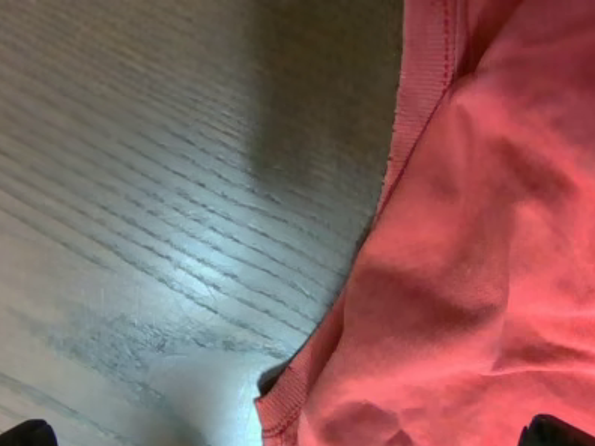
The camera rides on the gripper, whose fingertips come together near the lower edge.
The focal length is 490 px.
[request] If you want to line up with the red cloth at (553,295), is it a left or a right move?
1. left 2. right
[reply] 2
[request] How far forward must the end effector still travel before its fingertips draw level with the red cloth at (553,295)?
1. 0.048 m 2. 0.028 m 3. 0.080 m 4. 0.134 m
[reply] 3
